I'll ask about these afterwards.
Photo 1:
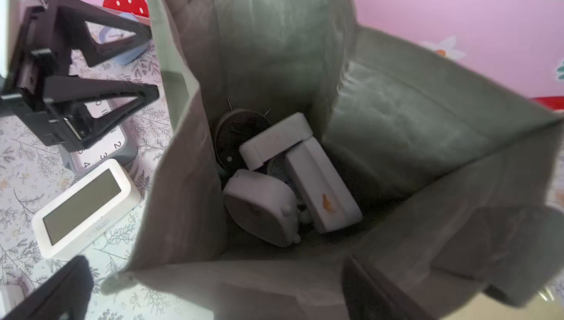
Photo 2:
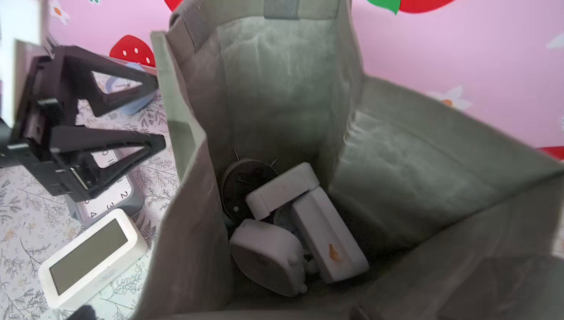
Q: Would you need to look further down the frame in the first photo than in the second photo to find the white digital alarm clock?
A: No
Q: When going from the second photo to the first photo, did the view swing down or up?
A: Down
